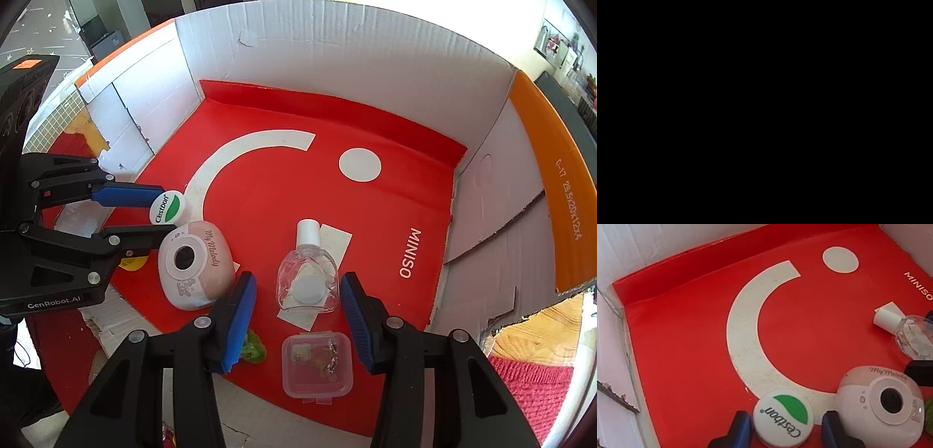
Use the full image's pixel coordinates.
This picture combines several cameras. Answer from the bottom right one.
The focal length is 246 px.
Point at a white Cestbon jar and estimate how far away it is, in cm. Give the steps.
Location: (783, 420)
Edges: (753, 425), (813, 414)
Size in pixels = sqrt((813 - 753)^2 + (425 - 414)^2) = 61 px
Physical size ≈ 3.0 cm
Depth = focal length * physical size / size in pixels = 246 * 3.0 / 61 = 12.1 cm
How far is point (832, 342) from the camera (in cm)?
15.8
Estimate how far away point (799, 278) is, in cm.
18.3
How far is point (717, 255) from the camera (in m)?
0.168
